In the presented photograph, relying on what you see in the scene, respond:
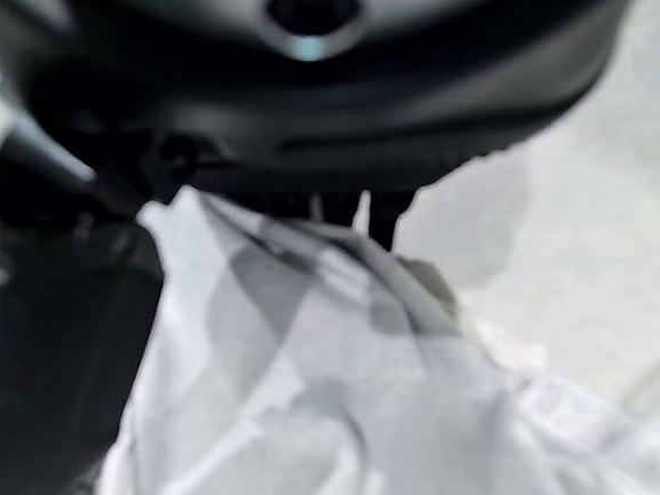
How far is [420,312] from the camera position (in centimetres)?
12.1

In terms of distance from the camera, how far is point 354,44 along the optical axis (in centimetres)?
4.7

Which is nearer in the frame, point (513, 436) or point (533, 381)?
point (513, 436)

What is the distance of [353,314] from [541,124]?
0.261 ft

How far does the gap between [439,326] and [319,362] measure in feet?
0.148

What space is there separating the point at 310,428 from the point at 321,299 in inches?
1.86

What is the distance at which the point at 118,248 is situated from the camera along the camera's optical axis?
0.067 meters

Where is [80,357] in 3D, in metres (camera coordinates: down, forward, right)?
(0.020, 0.063, -0.046)

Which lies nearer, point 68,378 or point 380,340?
point 68,378

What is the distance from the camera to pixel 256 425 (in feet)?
0.430

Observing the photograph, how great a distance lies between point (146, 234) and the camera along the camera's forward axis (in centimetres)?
7.2

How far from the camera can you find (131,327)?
7.2 centimetres

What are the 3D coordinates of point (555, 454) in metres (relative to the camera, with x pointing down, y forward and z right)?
(0.082, 0.133, 0.089)

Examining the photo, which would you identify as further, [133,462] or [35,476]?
[133,462]

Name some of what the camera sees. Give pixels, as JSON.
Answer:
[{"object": "cloth", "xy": [305, 418]}]

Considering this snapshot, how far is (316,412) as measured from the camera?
122mm

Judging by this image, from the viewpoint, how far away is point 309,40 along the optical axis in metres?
0.047

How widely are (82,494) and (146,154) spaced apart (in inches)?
2.88
